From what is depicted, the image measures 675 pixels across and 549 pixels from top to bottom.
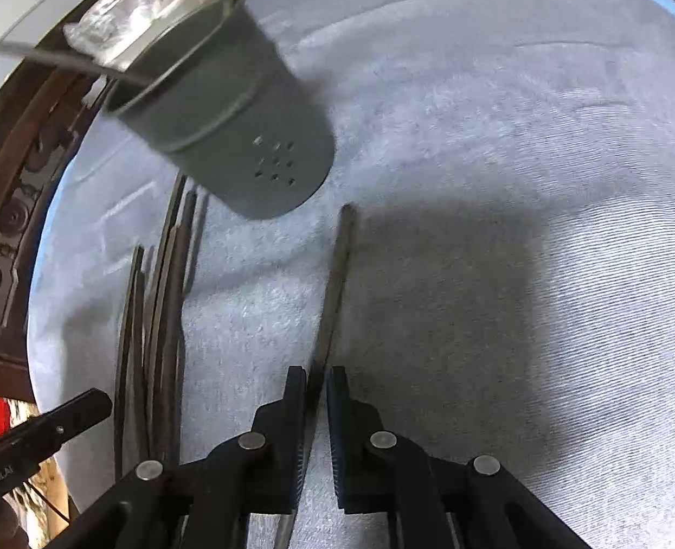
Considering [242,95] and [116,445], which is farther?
[116,445]

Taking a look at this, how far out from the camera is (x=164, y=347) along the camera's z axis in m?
0.176

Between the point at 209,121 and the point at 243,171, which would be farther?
the point at 243,171

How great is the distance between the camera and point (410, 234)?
0.487 feet

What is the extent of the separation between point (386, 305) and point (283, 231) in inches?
2.75

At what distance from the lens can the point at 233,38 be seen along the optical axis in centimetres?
10.0

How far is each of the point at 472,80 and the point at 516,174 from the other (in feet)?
0.252

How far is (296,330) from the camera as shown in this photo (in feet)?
0.500

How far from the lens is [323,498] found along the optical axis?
120 millimetres

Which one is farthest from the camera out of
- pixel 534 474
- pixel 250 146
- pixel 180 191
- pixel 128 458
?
pixel 180 191

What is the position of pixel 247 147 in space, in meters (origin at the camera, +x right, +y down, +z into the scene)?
(-0.038, -0.056, 0.135)

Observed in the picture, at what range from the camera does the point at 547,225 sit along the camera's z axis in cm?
12.5

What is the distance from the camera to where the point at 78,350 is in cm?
21.7

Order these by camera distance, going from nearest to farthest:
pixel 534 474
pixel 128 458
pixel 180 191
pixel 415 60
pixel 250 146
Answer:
pixel 534 474 → pixel 250 146 → pixel 128 458 → pixel 415 60 → pixel 180 191

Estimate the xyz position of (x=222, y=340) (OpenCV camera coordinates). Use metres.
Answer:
(-0.060, 0.035, 0.165)

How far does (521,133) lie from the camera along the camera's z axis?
0.145m

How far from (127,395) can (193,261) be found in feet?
0.332

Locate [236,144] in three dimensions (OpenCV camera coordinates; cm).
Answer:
(-4.3, -5.6, 13.1)

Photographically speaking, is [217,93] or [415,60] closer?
[217,93]

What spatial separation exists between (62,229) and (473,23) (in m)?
0.491

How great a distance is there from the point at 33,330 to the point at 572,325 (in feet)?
1.593

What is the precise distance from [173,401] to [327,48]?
0.924 feet

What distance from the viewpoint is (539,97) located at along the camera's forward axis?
147 mm
